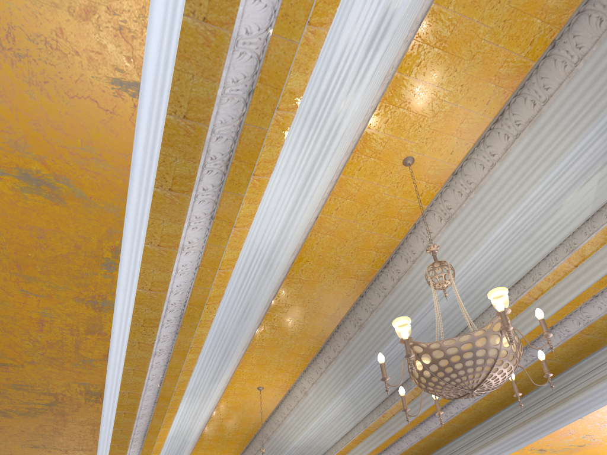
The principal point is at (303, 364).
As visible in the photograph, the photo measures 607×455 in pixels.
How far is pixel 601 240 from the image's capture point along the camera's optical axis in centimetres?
380

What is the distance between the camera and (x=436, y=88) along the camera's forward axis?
139 inches

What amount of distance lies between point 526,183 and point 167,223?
2.66 metres

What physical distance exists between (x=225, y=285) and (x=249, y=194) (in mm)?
933

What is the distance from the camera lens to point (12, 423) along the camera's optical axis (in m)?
3.72

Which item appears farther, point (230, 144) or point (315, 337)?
point (315, 337)

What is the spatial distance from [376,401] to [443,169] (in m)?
3.09

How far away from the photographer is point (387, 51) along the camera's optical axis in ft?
9.35

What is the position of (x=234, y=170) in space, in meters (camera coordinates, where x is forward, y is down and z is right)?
(2.75, -1.05, -0.37)

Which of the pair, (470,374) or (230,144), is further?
(470,374)

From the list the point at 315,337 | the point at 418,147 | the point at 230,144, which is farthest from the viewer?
the point at 315,337

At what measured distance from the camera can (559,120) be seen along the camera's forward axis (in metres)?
3.47

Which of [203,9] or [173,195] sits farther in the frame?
[173,195]

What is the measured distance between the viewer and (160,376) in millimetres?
4564

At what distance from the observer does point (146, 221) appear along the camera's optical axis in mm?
2284

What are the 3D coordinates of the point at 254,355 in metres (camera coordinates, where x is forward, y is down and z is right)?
(6.44, -0.10, -0.62)

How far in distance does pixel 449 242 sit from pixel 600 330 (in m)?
1.49

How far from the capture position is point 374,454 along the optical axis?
6.96 m

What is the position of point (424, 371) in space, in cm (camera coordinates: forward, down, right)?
(302, 5, 72)

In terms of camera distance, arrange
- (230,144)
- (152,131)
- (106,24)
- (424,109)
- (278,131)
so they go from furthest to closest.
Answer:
(424,109), (278,131), (230,144), (152,131), (106,24)

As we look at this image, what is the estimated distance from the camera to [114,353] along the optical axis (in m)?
3.06

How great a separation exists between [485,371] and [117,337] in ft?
6.96

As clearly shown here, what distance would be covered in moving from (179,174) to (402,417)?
4.31m
